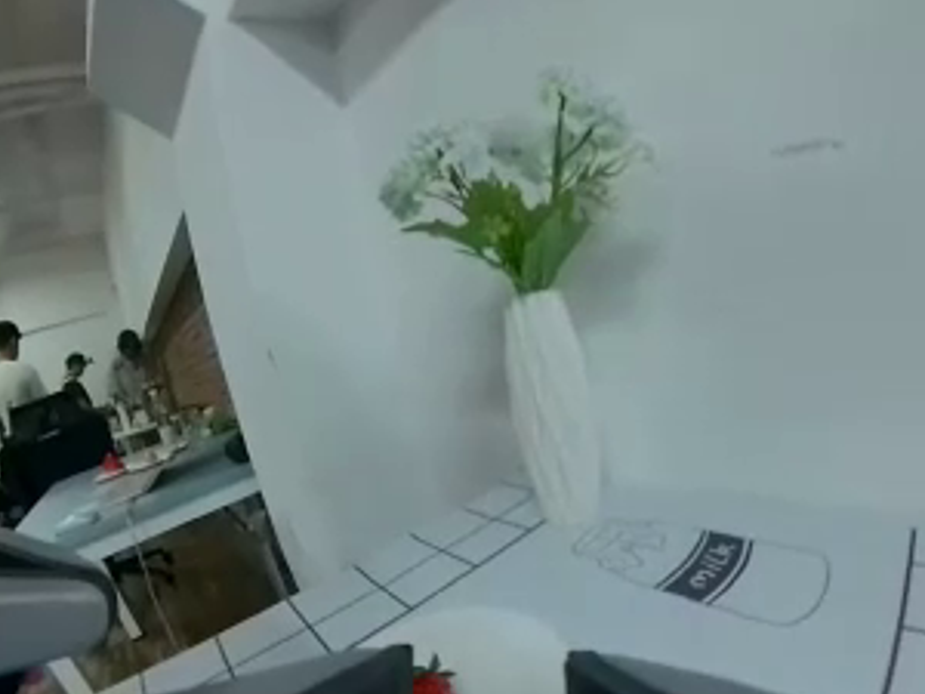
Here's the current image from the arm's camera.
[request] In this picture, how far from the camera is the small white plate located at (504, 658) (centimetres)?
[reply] 26.9 cm
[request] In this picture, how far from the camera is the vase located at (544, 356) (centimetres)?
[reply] 37.5 cm
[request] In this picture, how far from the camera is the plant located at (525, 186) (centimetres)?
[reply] 33.2 cm
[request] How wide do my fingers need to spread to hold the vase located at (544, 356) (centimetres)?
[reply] 6.5 cm
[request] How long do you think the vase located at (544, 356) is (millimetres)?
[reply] 204 mm
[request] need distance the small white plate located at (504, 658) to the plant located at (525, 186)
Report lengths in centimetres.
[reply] 33.0 cm
